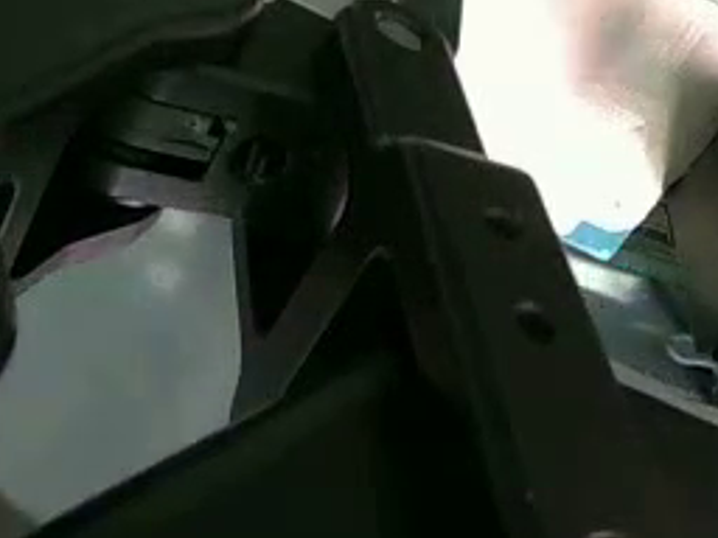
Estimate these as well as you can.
1. Along the viewing direction, how far away is the spot at pixel (259, 320) (cm)? Leave out the unit.
10.8
2. Along the viewing direction, how far away is the spot at pixel (290, 525) (cm)? Leave out the unit.
6.8
3. Along the viewing direction, how far away is the spot at pixel (595, 276) (cm)? Leave out the unit.
30.4
4. Along the viewing direction, how far away is the spot at pixel (472, 430) (cm)? Leave out the unit.
7.0
